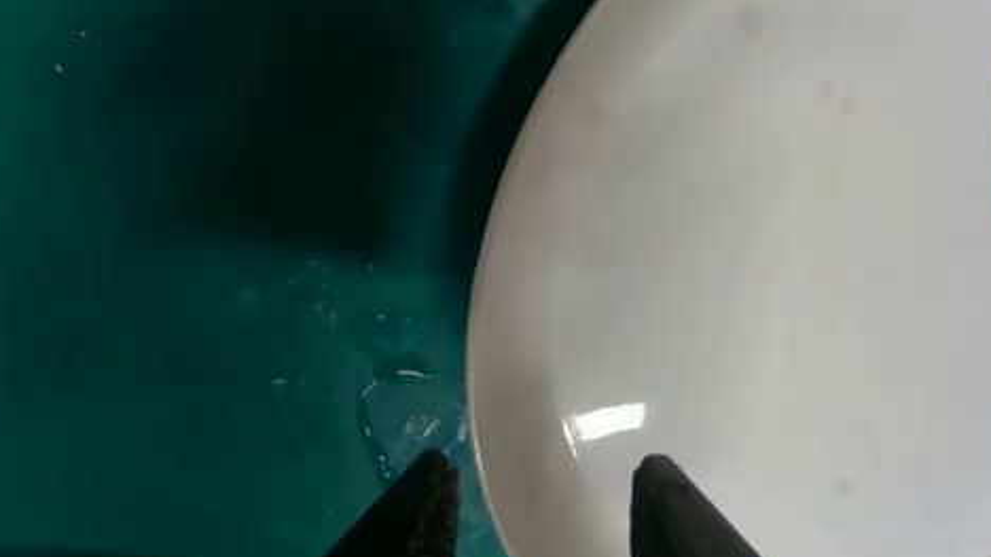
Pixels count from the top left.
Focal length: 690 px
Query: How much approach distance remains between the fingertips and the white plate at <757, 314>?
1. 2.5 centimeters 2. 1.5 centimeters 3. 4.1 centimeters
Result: 3
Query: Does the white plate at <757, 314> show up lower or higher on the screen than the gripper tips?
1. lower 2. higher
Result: 2
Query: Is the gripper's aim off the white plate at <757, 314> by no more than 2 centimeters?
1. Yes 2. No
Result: 2
